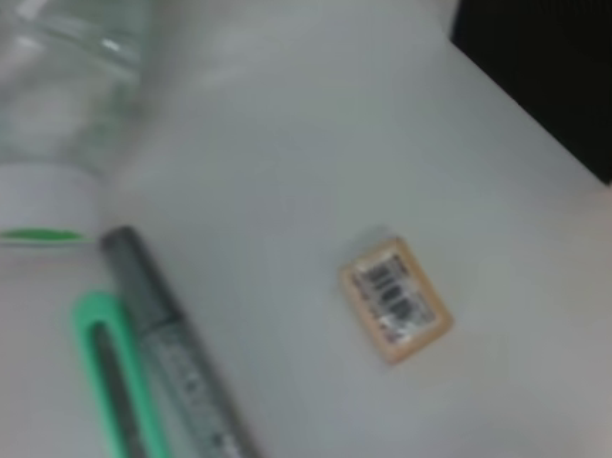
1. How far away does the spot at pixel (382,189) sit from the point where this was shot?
10.5 inches
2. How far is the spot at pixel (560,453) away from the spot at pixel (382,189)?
3.7 inches
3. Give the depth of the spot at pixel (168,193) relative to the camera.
10.6 inches
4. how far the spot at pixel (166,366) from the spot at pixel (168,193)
2.2 inches
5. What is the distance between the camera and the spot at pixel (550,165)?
10.4 inches
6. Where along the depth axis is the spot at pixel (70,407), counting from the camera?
9.9 inches
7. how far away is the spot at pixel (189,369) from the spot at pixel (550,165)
4.9 inches
